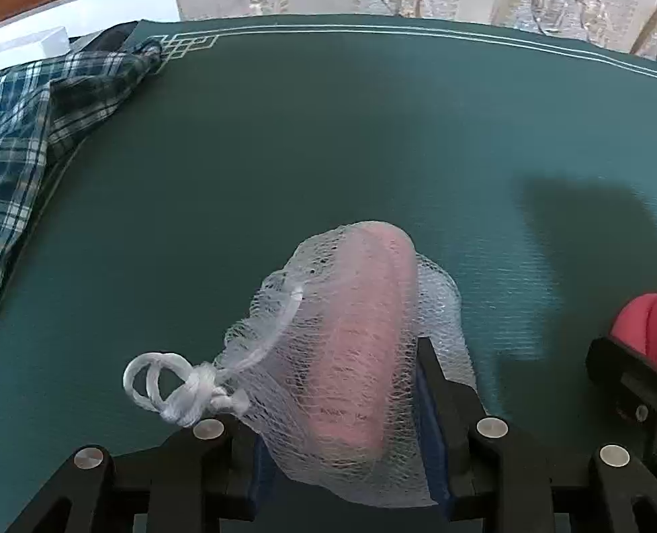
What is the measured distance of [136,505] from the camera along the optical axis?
0.067 m

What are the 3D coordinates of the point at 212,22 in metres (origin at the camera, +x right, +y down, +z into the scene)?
(-0.117, -0.235, 0.346)

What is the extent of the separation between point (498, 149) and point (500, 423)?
0.185m

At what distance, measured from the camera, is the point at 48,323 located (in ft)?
0.507

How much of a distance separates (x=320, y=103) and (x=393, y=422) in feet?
0.682

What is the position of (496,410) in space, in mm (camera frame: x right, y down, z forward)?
(58, 51, 132)

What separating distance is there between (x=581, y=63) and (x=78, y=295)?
0.429 meters

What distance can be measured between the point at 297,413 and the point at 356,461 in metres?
0.019

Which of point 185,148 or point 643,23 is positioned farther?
point 643,23

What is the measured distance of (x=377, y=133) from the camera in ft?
0.747

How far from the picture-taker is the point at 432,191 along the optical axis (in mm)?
199

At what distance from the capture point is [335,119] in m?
0.237

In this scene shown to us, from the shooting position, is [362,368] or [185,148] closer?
[362,368]

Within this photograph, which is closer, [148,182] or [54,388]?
[54,388]

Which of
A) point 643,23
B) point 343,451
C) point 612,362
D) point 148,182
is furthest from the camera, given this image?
point 643,23

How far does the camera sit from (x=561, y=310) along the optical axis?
155 mm

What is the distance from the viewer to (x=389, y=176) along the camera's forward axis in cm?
20.5

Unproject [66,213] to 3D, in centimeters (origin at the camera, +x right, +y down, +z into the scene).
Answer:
(-14.3, -2.6, 19.4)

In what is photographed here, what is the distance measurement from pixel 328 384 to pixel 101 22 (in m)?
0.446

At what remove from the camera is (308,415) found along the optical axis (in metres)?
0.095

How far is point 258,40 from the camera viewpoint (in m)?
0.316

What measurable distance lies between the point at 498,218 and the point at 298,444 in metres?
0.143

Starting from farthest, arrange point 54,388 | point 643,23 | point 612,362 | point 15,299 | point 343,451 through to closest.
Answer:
1. point 643,23
2. point 15,299
3. point 54,388
4. point 612,362
5. point 343,451
